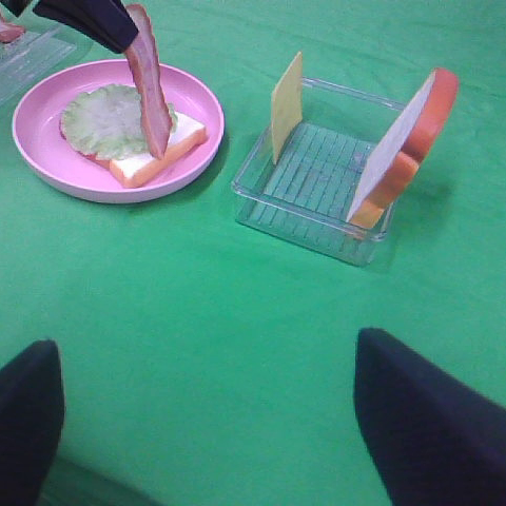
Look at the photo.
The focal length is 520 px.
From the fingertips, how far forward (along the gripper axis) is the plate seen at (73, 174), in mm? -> 387 mm
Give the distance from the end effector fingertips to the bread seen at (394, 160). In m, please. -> 0.33 m
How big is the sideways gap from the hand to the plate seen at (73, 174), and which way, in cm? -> Left 11 cm
